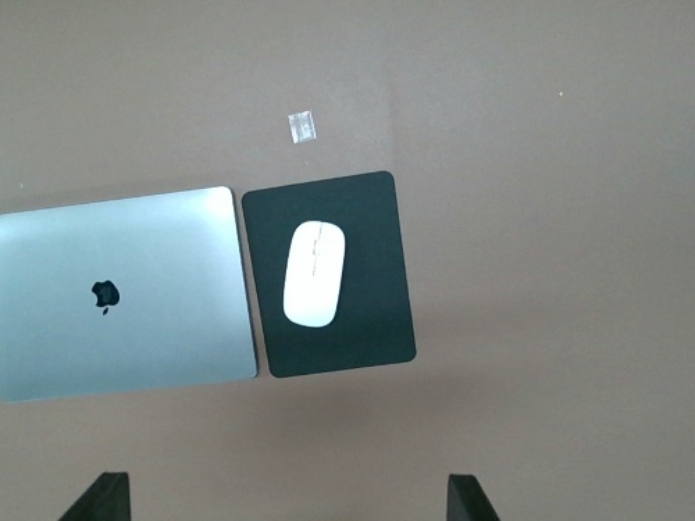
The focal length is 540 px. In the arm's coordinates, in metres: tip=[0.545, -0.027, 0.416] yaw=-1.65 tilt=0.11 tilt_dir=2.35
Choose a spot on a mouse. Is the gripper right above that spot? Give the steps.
Mouse: at (316, 274)
Going straight down, the gripper lands at: (341, 277)
Offset right in the image ≈ -0.026 m
Offset up in the image ≈ 0.004 m
Image right, in the arm's axes = (cos(yaw), sin(yaw)) = (cos(-1.65), sin(-1.65)) = (-0.079, -0.997)
Image up, in the arm's axes = (-sin(yaw), cos(yaw)) = (0.997, -0.079)
Move = offset right × image right + offset up × image up = -0.026 × (-0.079, -0.997) + 0.004 × (0.997, -0.079) = (0.006, 0.026) m
Goal = tip + move = (0.545, -0.027) + (0.006, 0.026) = (0.551, -0.001) m
Distance to move = √(0.006² + 0.026²) = 0.027 m
Lined up (within 0.02 m)? 0.027 ≥ 0.02, so no
